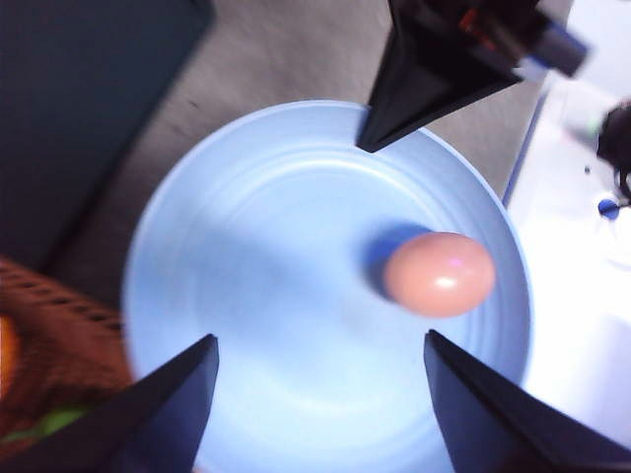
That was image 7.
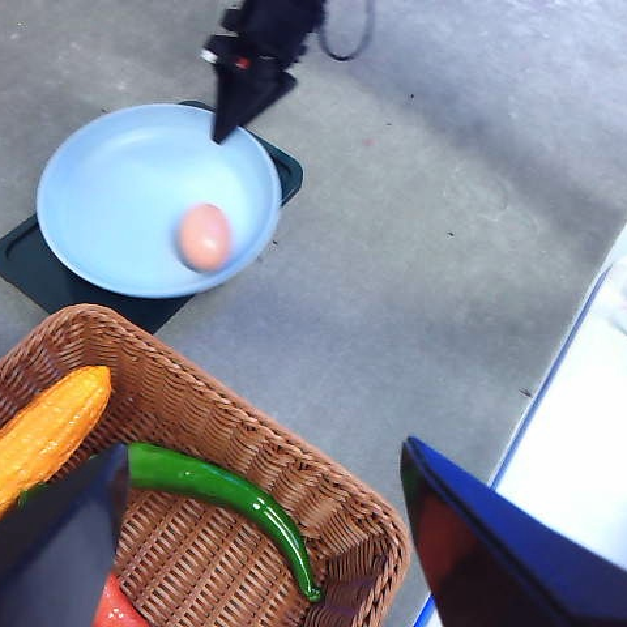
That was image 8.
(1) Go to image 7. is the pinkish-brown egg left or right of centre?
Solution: right
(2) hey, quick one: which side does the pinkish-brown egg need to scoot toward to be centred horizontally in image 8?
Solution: right
